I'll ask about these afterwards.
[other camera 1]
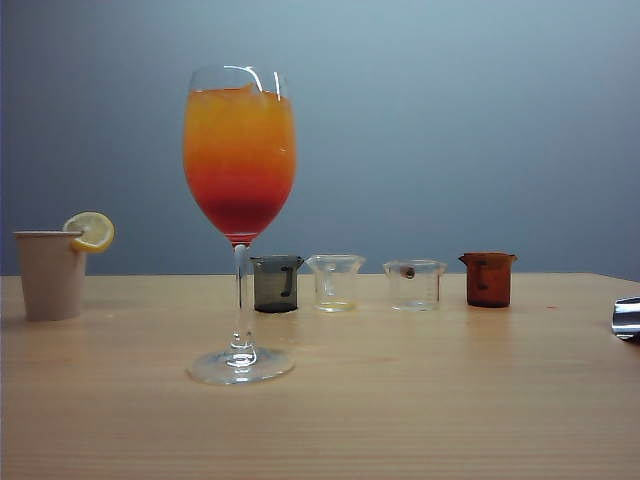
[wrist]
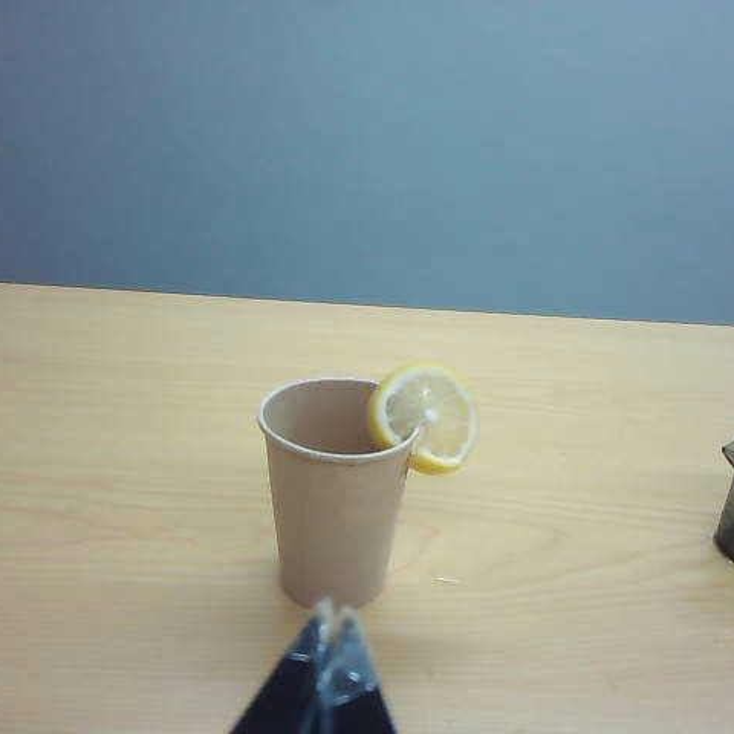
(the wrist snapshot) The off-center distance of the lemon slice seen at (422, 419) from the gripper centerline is 2.0 centimetres to the right.
